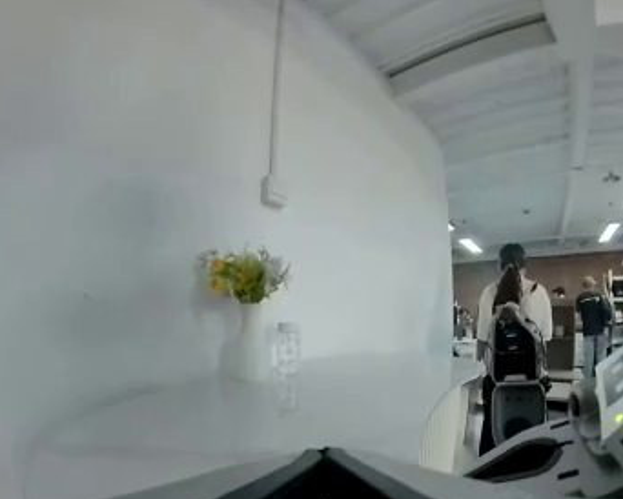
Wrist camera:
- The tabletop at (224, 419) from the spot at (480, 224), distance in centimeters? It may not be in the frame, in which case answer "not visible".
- about 568.9 centimetres
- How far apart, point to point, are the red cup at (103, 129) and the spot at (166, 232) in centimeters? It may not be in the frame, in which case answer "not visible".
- not visible
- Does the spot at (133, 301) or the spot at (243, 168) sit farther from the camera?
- the spot at (243, 168)
